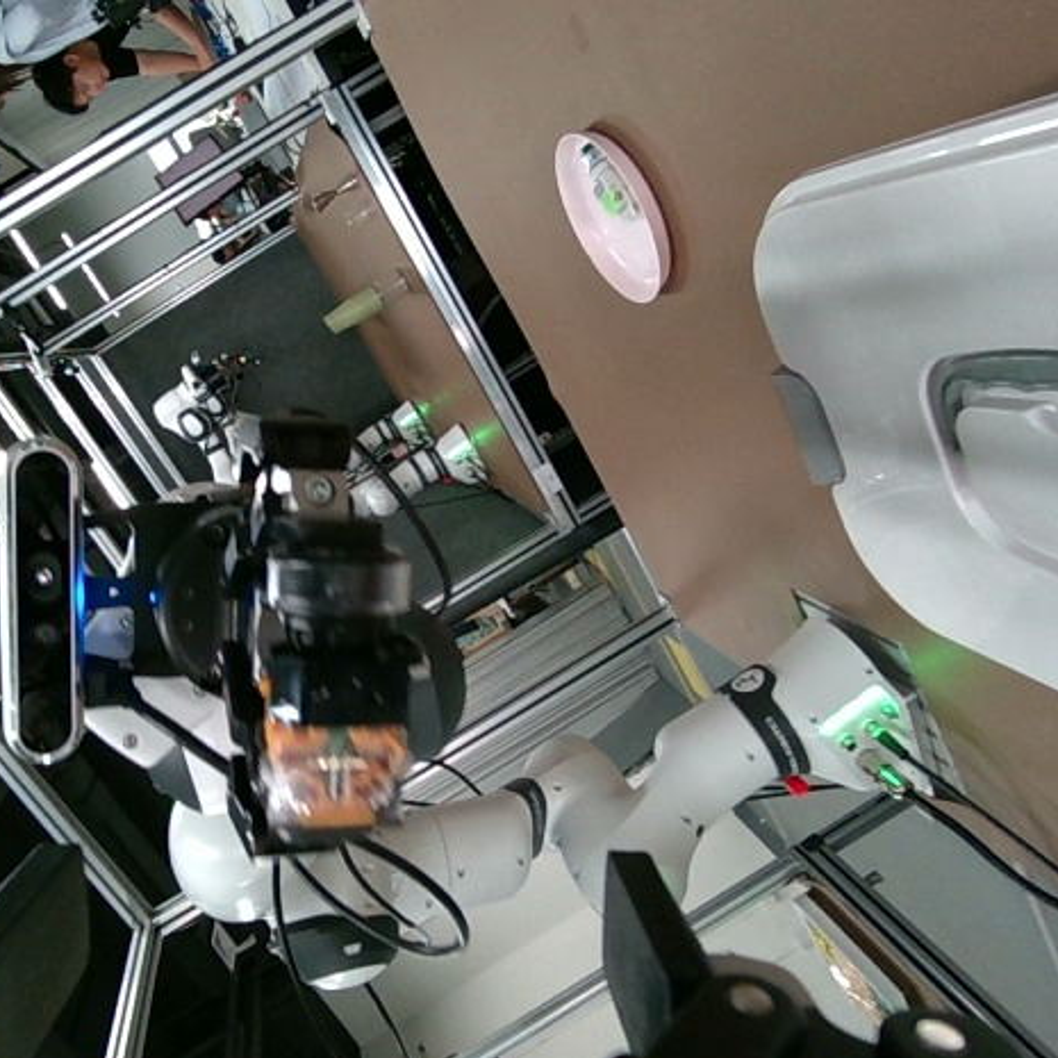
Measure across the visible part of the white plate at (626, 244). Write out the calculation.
True size ~ 17.9 cm
Edges: (574, 132), (655, 294)
Size in pixels = sqrt((655 - 574)**2 + (294 - 132)**2) = 181 px
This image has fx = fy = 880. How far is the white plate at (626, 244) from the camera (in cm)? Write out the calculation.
Distance from the camera = focal length * true size / size in pixels = 880 * 17.9 / 181 = 87.0 cm
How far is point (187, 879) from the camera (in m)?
0.642
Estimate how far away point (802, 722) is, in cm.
92.2
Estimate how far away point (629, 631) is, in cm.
167.3
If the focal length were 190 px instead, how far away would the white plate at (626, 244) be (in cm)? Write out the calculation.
Distance from the camera = focal length * true size / size in pixels = 190 * 17.9 / 181 = 18.8 cm
